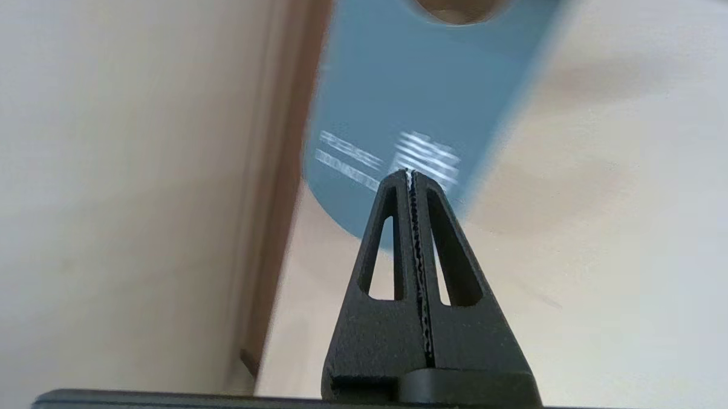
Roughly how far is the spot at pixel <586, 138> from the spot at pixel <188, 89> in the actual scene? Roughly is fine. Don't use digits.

five hundred sixty millimetres

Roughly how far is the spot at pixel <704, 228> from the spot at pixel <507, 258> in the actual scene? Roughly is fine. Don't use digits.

ninety-seven millimetres

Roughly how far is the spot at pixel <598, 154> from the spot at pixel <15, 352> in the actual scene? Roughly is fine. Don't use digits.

seven hundred seventy-four millimetres

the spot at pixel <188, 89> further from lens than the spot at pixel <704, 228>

yes

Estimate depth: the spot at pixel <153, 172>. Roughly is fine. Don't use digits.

six hundred six millimetres

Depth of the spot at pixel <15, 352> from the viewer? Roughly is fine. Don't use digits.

five hundred seventy-three millimetres

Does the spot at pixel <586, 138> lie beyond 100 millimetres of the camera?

yes

